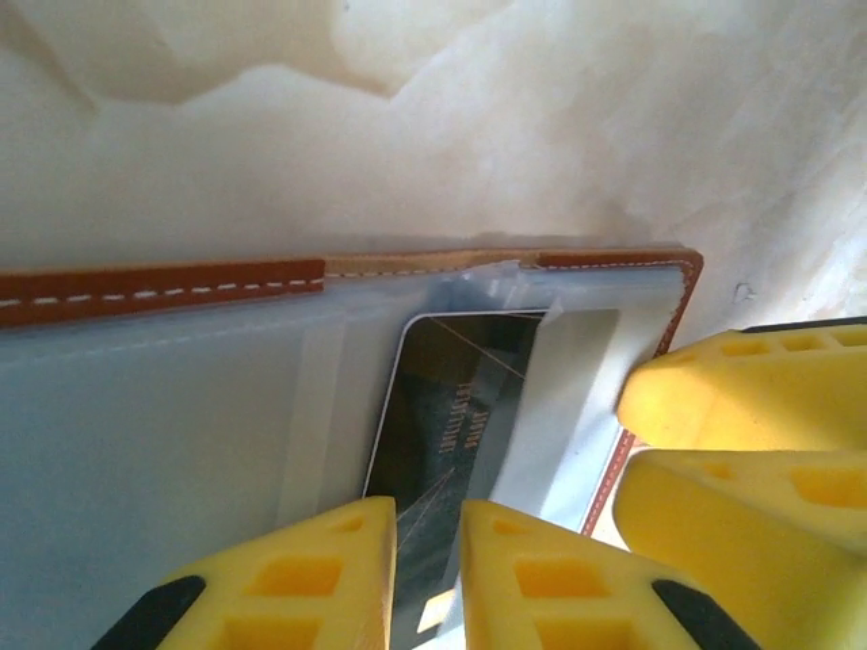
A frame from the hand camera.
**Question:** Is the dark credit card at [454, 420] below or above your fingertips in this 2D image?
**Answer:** The dark credit card at [454, 420] appears above the fingertips in the 2D image.

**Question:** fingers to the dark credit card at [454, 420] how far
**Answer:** The fingertips are 19 mm from the dark credit card at [454, 420].

